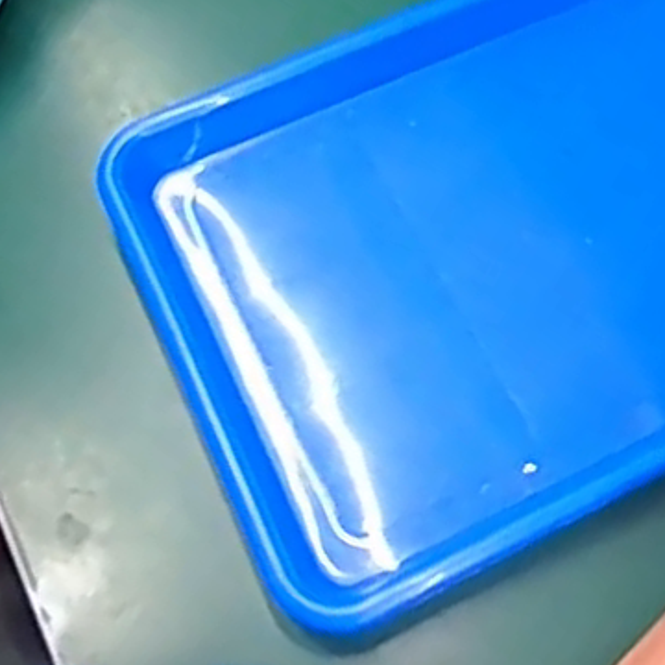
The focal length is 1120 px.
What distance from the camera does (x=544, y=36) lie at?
55.2cm

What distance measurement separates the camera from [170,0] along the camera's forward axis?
0.67 metres

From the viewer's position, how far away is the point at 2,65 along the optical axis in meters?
0.57

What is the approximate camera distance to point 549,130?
0.55 meters

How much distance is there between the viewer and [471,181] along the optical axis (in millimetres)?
531

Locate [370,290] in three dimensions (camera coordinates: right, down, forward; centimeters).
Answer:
(1.7, -1.9, 50.5)

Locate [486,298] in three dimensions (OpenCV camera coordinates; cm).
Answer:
(7.0, -1.6, 50.4)

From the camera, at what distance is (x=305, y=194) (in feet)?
1.71

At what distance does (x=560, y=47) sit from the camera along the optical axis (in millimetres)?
552

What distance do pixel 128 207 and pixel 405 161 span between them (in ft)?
0.43

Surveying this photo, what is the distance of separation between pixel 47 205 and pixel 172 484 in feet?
0.53

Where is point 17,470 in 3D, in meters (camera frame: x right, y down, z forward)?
(-0.140, 0.060, 0.513)

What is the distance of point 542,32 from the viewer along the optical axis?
55.1 centimetres

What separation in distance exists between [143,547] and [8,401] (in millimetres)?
101

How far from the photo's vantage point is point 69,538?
1.563ft
